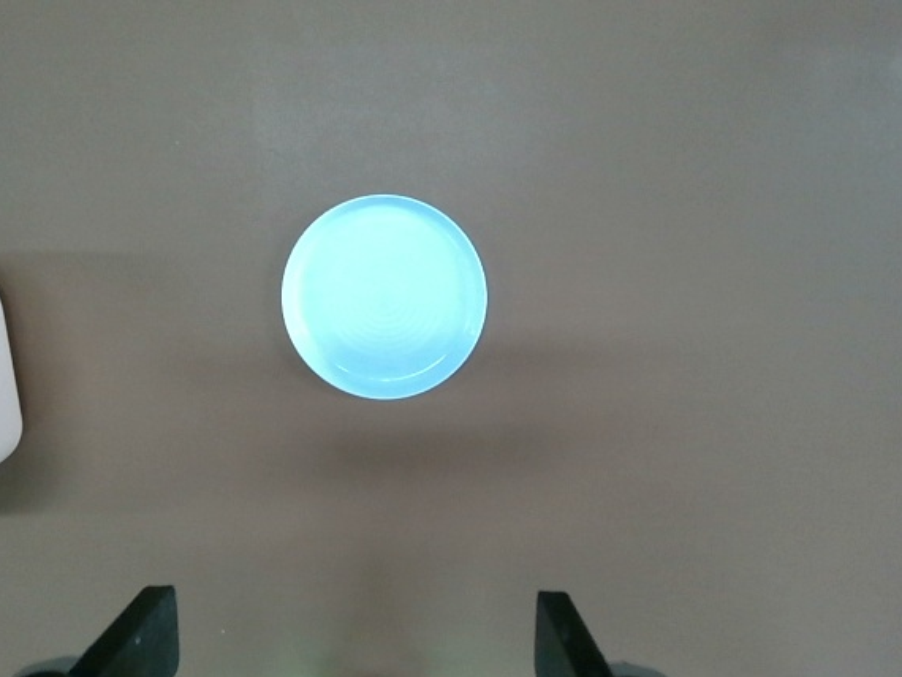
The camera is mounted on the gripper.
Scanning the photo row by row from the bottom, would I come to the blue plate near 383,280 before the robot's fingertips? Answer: no
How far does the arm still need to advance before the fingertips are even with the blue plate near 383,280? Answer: ~16.2 in
